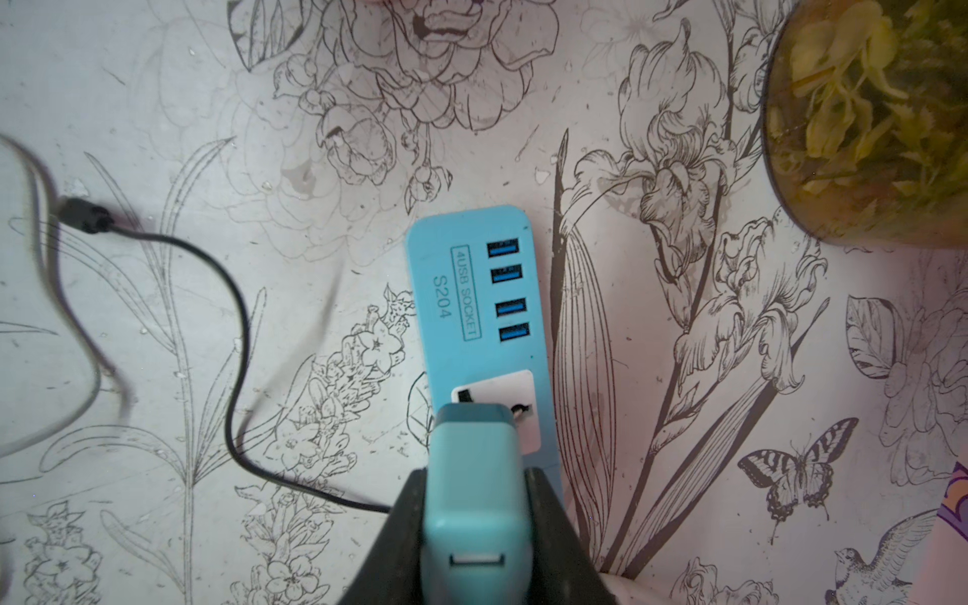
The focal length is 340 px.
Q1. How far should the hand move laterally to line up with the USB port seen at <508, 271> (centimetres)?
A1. Roughly 1.2 cm to the right.

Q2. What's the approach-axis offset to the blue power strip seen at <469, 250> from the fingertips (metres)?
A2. Approximately 0.057 m.

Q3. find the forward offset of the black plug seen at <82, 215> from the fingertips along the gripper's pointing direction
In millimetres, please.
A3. Still 55 mm.

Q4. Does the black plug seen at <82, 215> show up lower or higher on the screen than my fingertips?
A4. The black plug seen at <82, 215> is higher in the 2D image.

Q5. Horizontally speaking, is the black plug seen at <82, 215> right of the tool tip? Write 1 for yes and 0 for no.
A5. 0

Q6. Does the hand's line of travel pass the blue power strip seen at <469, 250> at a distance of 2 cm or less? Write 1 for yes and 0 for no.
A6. 0

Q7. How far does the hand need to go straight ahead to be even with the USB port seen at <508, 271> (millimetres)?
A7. 58 mm.

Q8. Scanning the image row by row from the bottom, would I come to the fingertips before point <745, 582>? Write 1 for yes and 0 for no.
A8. 0.

